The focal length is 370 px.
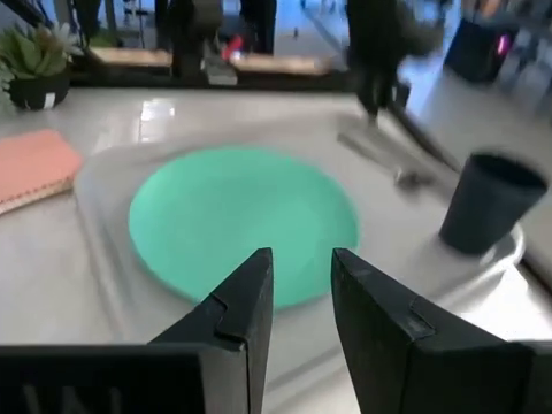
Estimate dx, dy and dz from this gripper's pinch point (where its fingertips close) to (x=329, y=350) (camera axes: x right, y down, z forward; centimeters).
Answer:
(3.5, 10.3, 20.6)

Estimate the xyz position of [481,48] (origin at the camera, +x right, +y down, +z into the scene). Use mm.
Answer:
(1707, -1315, 3077)

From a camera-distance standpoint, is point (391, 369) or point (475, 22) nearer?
point (391, 369)

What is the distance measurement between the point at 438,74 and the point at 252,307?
375.8 cm

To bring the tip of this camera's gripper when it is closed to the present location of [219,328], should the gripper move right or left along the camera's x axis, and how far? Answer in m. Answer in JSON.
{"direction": "left", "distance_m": 0.020}

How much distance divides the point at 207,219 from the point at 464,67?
3538mm

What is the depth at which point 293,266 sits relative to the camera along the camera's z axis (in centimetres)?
37.7

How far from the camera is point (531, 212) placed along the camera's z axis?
1919 millimetres

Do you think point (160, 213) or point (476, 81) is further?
point (476, 81)

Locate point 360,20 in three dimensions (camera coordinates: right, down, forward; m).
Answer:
(0.092, -0.203, 0.404)

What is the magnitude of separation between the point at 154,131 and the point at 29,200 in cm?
19.7

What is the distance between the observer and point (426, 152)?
591 millimetres

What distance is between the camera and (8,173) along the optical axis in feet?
1.364

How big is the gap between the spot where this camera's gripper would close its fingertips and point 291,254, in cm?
28.1

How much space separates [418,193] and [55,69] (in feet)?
1.708

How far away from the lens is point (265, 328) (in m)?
0.085

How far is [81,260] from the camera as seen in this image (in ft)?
1.163

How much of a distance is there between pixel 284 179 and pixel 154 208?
6.42 inches

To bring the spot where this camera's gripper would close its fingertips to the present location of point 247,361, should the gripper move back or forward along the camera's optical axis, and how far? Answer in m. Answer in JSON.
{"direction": "back", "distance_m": 0.045}

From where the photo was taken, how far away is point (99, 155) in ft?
1.469

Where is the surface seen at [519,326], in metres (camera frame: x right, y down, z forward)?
(0.237, 0.116, 0.363)

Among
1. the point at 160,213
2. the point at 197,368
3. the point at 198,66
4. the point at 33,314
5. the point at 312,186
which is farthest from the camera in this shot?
the point at 198,66

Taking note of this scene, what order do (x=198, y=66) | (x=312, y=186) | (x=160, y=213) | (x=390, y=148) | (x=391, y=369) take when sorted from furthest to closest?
(x=198, y=66), (x=390, y=148), (x=312, y=186), (x=160, y=213), (x=391, y=369)

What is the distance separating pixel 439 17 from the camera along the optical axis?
0.385m

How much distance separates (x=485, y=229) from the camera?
0.385 meters

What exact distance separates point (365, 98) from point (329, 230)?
0.593ft

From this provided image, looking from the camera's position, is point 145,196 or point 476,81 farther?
point 476,81
